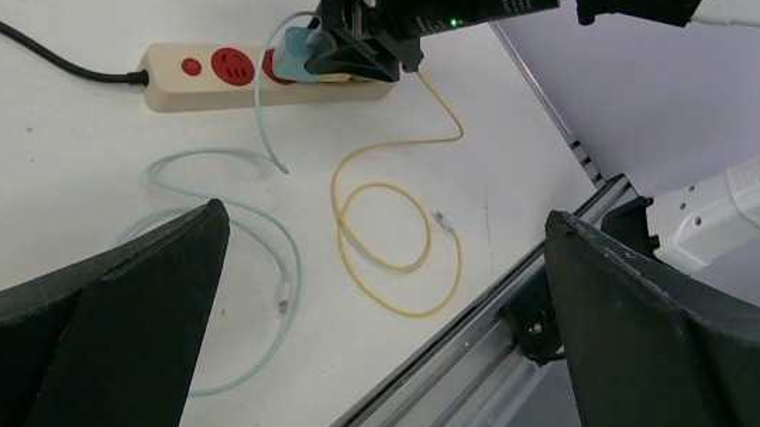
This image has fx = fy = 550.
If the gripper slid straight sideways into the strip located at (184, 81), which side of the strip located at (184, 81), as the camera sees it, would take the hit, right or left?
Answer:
right
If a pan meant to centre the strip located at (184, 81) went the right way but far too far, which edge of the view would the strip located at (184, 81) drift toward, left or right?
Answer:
right
